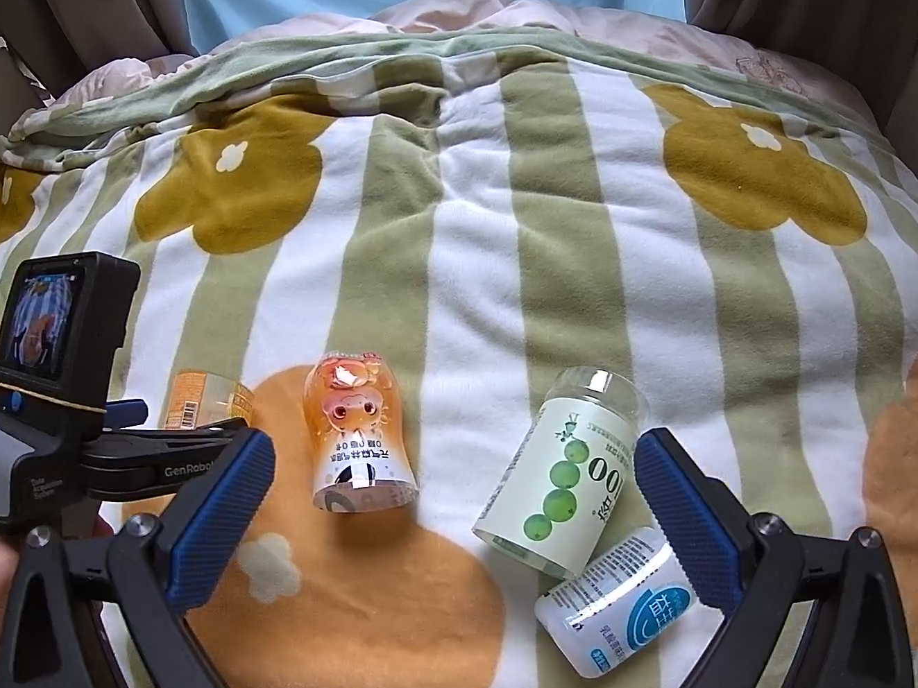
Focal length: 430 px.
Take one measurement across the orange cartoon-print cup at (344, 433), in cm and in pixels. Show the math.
Real span ≈ 4.9 cm
Edge pixels: (312, 437), (402, 428)
Apparent span = √((402 - 312)² + (437 - 428)²) = 90 px
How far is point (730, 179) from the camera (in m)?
0.302
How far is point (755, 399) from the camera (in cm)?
25.0
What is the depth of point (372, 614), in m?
0.200
